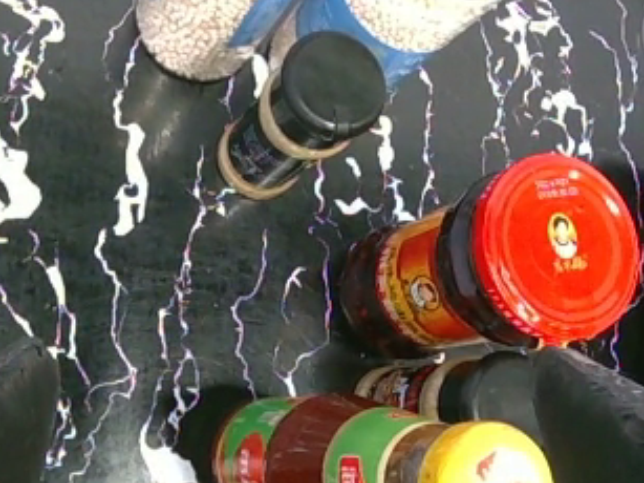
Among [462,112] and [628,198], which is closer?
[462,112]

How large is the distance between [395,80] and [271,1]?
6.9 cm

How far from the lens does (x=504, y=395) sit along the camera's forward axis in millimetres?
298

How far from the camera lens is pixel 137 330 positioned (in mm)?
358

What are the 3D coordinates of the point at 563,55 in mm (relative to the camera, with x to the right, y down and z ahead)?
(140, -108, 478)

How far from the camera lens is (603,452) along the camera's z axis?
117 millimetres

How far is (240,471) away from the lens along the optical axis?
31.2 cm

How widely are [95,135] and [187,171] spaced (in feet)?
0.145

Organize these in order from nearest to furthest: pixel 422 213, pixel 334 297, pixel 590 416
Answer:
pixel 590 416
pixel 334 297
pixel 422 213

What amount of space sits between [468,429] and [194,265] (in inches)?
7.89

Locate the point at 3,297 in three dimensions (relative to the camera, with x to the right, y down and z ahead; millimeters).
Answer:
(-134, 23, 340)

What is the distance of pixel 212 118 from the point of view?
15.36 inches

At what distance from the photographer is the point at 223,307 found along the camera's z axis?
37.4 centimetres

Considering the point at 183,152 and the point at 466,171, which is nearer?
the point at 183,152

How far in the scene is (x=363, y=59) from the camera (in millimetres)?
304

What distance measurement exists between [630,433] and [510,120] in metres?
0.364

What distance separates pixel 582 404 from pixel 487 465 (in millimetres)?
75

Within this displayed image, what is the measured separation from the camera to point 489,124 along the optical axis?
44.9 cm

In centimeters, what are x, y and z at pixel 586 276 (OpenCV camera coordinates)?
(9.2, 1.2, 28.5)

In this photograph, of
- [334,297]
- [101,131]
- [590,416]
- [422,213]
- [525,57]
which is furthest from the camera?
[525,57]

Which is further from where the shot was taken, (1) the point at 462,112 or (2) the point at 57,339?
(1) the point at 462,112

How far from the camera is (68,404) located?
0.341 m

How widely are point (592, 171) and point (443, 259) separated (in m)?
0.062
